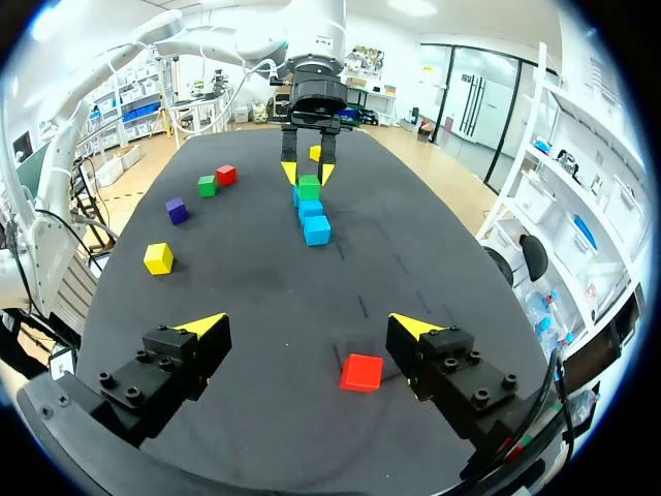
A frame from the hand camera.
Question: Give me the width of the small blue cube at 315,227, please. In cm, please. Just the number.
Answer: 3.4

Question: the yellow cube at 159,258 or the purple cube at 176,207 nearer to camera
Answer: yellow cube

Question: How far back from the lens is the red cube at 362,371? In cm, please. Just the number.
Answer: 16.0

